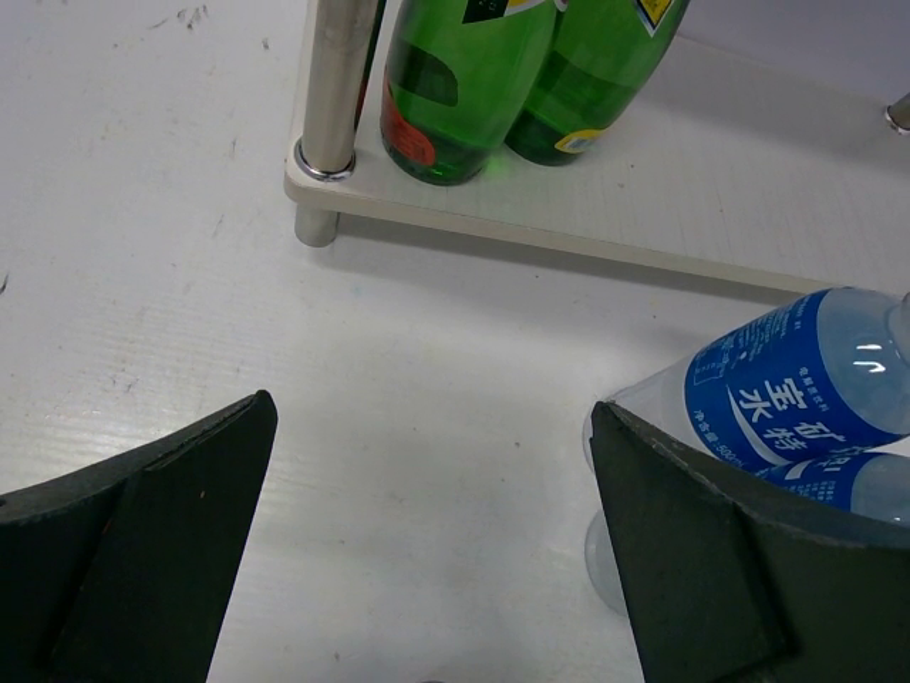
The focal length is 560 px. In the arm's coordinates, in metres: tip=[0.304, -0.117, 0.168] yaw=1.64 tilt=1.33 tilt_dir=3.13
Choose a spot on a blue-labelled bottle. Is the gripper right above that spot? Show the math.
Blue-labelled bottle: at (868, 484)
Going straight down, the gripper lands at: (340, 500)
Offset right in the picture: about 0.158 m
Offset up in the picture: about -0.009 m, after correcting for the viewing angle (in raw pixels, the point is above the landing spot)
Picture right, in the arm's axes = (cos(yaw), sin(yaw)) = (cos(1.64), sin(1.64)) = (-0.069, 0.998)
Picture up, in the arm's axes = (-sin(yaw), cos(yaw)) = (-0.998, -0.069)
Move = offset right * picture right + offset up * picture up = 0.158 * (-0.069, 0.998) + (-0.009) * (-0.998, -0.069) = (-0.002, 0.158) m
Goal = tip + move = (0.304, -0.117) + (-0.002, 0.158) = (0.302, 0.041) m
Distance to move = sqrt((-0.002)^2 + 0.158^2) = 0.158 m
Lined up (within 0.02 m)? 0.158 >= 0.02, so no
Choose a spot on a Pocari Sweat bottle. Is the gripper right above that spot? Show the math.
Pocari Sweat bottle: at (806, 383)
Going straight down, the gripper lands at: (340, 500)
Offset right in the picture: about 0.141 m
Offset up in the picture: about 0.026 m
Picture right, in the arm's axes = (cos(yaw), sin(yaw)) = (cos(1.64), sin(1.64)) = (-0.069, 0.998)
Picture up, in the arm's axes = (-sin(yaw), cos(yaw)) = (-0.998, -0.069)
Move = offset right * picture right + offset up * picture up = 0.141 * (-0.069, 0.998) + 0.026 * (-0.998, -0.069) = (-0.036, 0.139) m
Goal = tip + move = (0.304, -0.117) + (-0.036, 0.139) = (0.268, 0.022) m
Distance to move = sqrt((-0.036)^2 + 0.139^2) = 0.144 m
Lined up (within 0.02 m)? 0.144 >= 0.02, so no
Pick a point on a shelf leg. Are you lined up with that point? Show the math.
Shelf leg: at (317, 224)
Going straight down, the gripper lands at: (340, 500)
Offset right in the picture: about -0.032 m
Offset up in the picture: about 0.146 m
Picture right, in the arm's axes = (cos(yaw), sin(yaw)) = (cos(1.64), sin(1.64)) = (-0.069, 0.998)
Picture up, in the arm's axes = (-sin(yaw), cos(yaw)) = (-0.998, -0.069)
Move = offset right * picture right + offset up * picture up = -0.032 * (-0.069, 0.998) + 0.146 * (-0.998, -0.069) = (-0.144, -0.042) m
Goal = tip + move = (0.304, -0.117) + (-0.144, -0.042) = (0.160, -0.159) m
Distance to move = sqrt((-0.144)^2 + (-0.042)^2) = 0.150 m
Lined up (within 0.02 m)? 0.150 >= 0.02, so no
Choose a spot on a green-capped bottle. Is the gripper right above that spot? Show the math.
Green-capped bottle: at (465, 57)
Going straight down, the gripper lands at: (340, 500)
Offset right in the picture: about 0.011 m
Offset up in the picture: about 0.151 m
Picture right, in the arm's axes = (cos(yaw), sin(yaw)) = (cos(1.64), sin(1.64)) = (-0.069, 0.998)
Picture up, in the arm's axes = (-sin(yaw), cos(yaw)) = (-0.998, -0.069)
Move = offset right * picture right + offset up * picture up = 0.011 * (-0.069, 0.998) + 0.151 * (-0.998, -0.069) = (-0.151, 0.001) m
Goal = tip + move = (0.304, -0.117) + (-0.151, 0.001) = (0.153, -0.116) m
Distance to move = sqrt((-0.151)^2 + 0.001^2) = 0.151 m
Lined up (within 0.02 m)? 0.151 >= 0.02, so no
